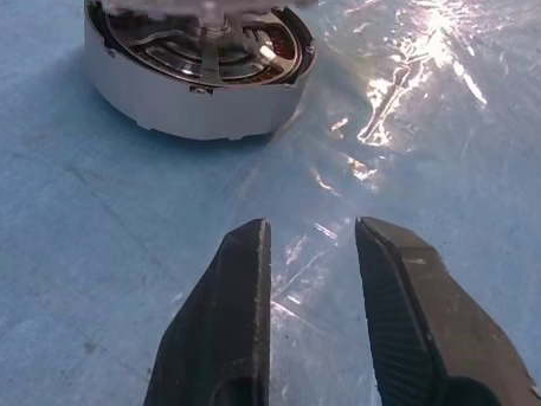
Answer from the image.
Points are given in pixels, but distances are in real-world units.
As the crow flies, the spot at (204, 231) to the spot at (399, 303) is 3.8in.
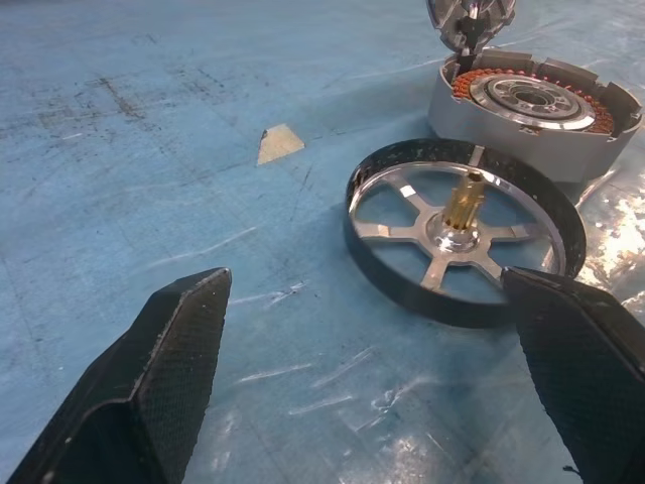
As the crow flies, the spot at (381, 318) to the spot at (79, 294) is 4.0in.
